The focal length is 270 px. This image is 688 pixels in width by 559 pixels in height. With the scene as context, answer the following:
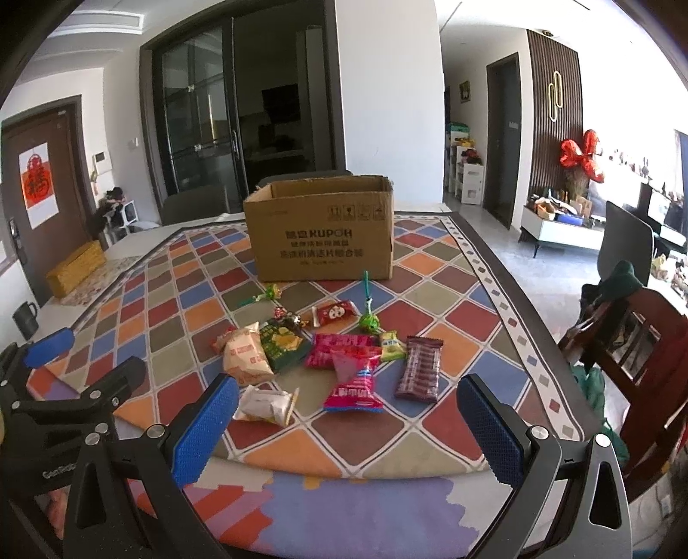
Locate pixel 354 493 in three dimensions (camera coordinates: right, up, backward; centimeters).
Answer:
(0.6, -16.1, -17.3)

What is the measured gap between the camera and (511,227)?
8.054 feet

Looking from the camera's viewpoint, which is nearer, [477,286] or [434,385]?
[434,385]

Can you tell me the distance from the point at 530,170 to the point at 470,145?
1.614m

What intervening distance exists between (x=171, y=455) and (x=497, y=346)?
1.131 feet

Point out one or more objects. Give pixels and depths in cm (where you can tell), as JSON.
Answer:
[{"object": "brown bar", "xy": [421, 370], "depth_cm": 27.1}, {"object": "green bag", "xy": [282, 343], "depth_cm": 30.9}, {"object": "wooden chair", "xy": [631, 343]}]

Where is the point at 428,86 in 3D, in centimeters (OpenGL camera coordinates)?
(46.3, 120.0, -111.5)

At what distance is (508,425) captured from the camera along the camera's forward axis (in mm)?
66

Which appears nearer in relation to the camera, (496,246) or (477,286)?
(477,286)

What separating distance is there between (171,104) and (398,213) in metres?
2.005

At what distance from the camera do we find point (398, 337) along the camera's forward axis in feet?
1.076

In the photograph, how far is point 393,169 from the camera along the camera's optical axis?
56.67 inches

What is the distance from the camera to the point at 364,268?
425 millimetres

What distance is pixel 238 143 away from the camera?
1474 millimetres

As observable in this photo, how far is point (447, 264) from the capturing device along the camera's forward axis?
47.7cm

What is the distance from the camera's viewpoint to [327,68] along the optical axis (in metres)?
1.119

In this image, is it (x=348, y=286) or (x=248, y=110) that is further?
(x=248, y=110)

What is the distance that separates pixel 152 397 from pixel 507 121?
12.531ft
